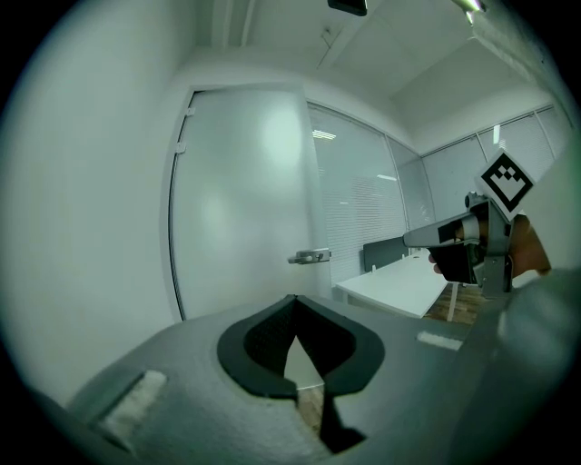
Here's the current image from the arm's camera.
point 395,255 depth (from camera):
112.0 cm
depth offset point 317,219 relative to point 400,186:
-40.2 cm
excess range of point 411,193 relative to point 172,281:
81.7 cm
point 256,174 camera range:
80.6 cm
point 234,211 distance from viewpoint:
74.7 cm
